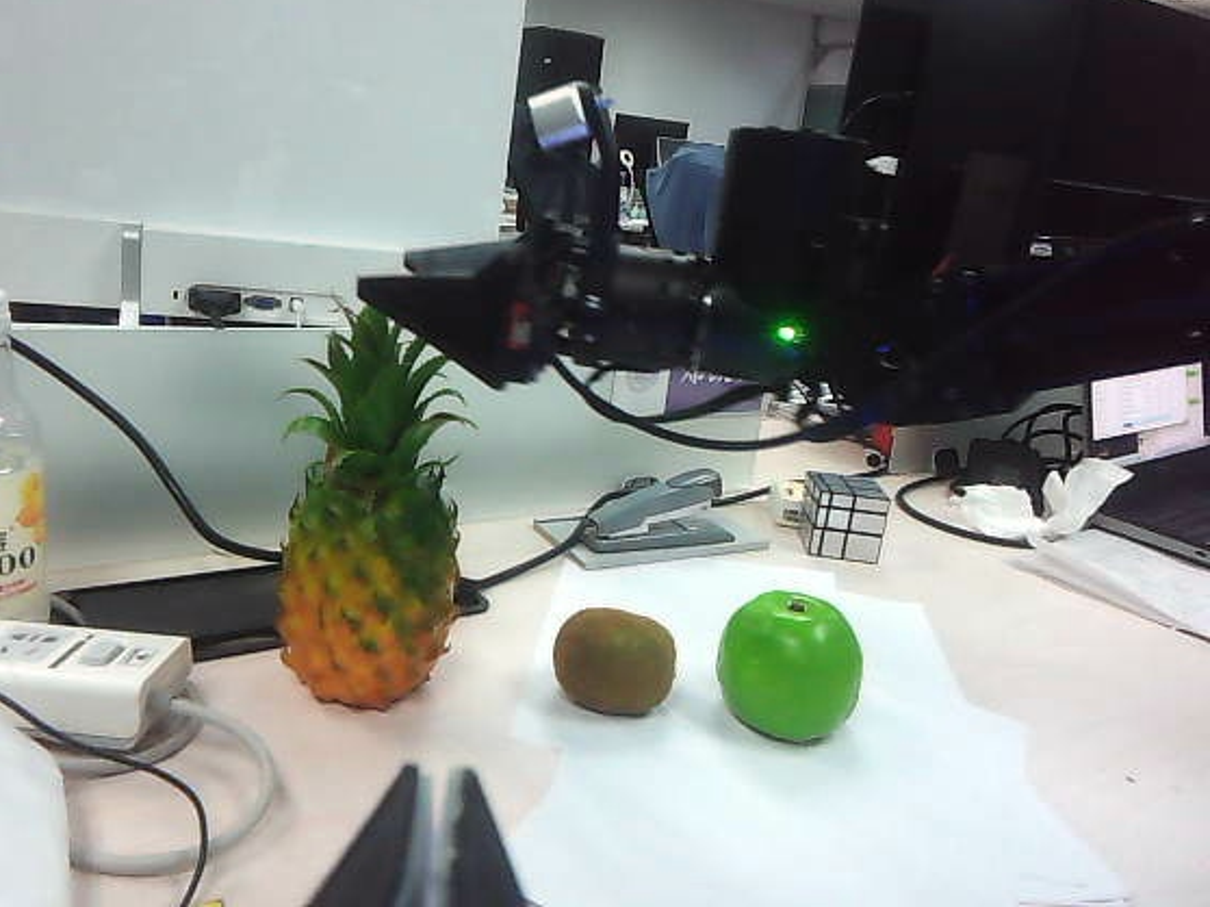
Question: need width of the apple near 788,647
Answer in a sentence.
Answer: The real-world width of the apple near 788,647 is close to 7.6 centimeters.

